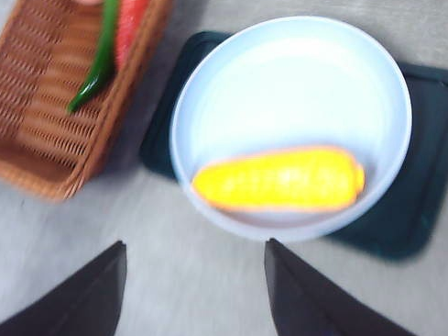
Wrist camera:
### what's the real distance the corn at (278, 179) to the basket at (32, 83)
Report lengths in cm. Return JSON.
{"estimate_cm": 33.9}

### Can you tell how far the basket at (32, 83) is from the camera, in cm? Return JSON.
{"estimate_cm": 50.4}

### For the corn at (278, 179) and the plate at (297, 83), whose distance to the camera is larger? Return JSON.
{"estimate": "plate"}

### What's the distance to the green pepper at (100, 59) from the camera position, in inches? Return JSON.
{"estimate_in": 17.5}

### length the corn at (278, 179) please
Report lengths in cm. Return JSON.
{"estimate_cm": 13.5}

